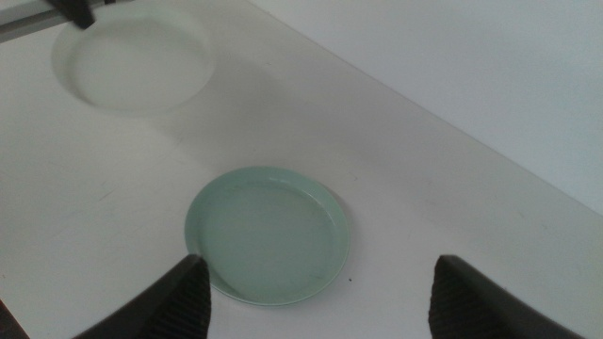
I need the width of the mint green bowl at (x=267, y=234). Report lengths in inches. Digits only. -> 7.4
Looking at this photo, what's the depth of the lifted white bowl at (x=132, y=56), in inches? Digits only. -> 24.2
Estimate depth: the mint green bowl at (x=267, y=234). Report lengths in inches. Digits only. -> 19.7
